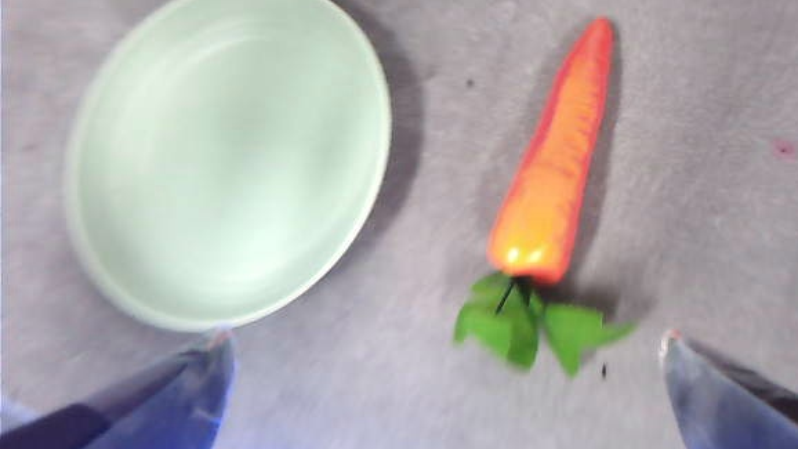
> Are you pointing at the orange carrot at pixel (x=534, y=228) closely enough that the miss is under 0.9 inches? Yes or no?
no
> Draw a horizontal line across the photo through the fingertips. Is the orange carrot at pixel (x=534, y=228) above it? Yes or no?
yes
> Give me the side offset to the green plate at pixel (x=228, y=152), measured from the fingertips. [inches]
5.2 inches to the left
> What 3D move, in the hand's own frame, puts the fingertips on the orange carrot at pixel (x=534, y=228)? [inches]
1.5 inches to the right, then 1.1 inches down, then 5.7 inches forward
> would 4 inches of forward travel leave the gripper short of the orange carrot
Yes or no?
yes
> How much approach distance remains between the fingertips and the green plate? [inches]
9.5 inches
